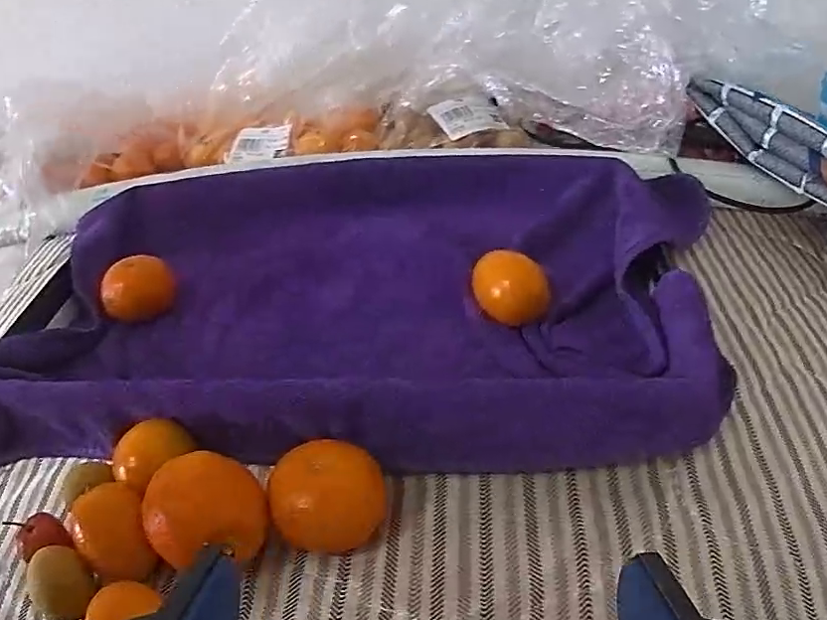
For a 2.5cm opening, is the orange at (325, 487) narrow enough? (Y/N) N.
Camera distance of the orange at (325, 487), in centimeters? 19.2cm.
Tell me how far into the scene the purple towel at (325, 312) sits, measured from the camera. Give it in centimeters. 29.6cm.
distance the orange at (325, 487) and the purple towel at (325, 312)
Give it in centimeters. 12.7cm.
